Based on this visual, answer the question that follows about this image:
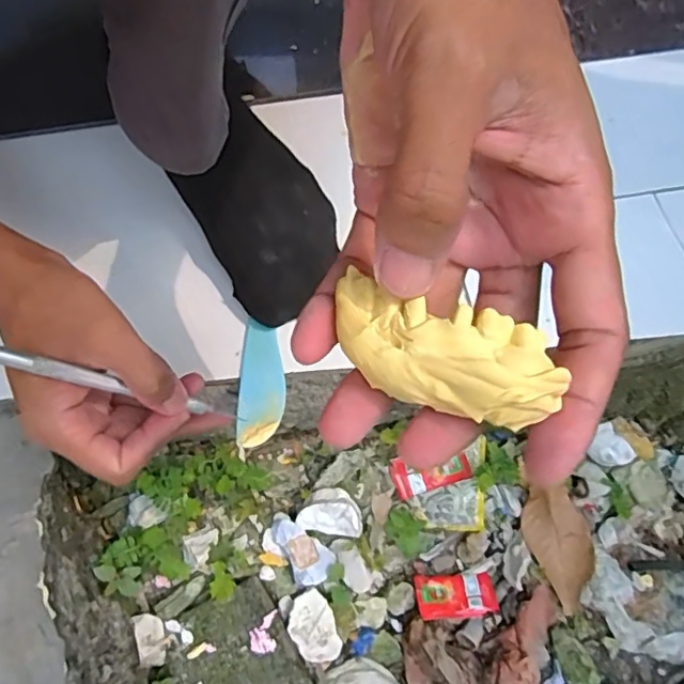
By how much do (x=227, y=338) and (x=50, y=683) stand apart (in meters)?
0.226

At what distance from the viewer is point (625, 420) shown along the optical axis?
22.80 inches

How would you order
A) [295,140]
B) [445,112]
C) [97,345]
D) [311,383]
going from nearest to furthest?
[445,112]
[97,345]
[311,383]
[295,140]

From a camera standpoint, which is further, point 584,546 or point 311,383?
point 584,546

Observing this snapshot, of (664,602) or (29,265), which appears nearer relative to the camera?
(29,265)

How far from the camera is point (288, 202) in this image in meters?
0.433

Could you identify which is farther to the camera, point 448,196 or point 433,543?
point 433,543

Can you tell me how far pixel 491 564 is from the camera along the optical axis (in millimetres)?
523

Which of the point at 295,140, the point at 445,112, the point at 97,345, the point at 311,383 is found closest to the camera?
the point at 445,112

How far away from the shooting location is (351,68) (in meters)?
0.192

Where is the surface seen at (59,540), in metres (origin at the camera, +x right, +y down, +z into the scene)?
(-0.179, 0.125, 0.400)

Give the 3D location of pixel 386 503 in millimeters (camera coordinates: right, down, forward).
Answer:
(37, 137, 534)

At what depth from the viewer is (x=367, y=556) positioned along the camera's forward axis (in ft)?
1.659

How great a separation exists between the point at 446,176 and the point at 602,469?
49.2 cm

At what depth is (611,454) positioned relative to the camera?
1.843 feet

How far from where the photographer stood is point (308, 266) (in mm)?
425

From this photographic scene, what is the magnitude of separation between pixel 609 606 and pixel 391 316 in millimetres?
457

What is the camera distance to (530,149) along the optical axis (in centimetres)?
16.1

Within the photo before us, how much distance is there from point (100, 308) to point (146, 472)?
20.3 centimetres

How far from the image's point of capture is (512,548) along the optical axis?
51.7cm

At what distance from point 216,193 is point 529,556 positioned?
0.371m

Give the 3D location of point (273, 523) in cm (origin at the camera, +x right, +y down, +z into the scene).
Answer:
(-5.5, 14.5, 50.5)

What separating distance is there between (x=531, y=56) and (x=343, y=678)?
45.1cm
